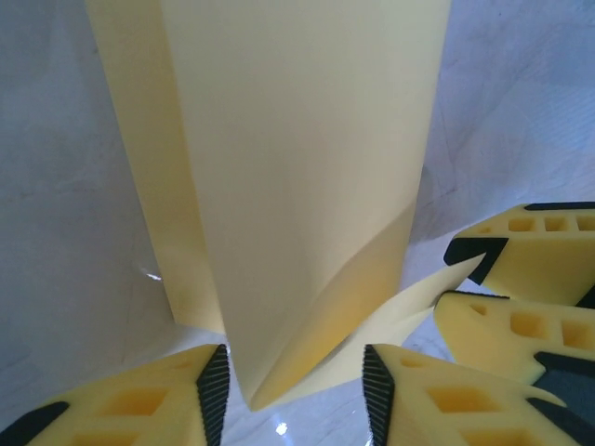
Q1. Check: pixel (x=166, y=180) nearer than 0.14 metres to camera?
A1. Yes

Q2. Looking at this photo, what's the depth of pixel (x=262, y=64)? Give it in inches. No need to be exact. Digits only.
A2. 3

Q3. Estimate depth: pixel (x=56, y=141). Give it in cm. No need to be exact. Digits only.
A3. 6

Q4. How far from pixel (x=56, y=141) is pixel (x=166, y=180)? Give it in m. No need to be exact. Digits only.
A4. 0.02

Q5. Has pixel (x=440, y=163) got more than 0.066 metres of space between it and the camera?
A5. Yes

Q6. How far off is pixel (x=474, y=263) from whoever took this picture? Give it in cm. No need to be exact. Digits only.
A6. 14

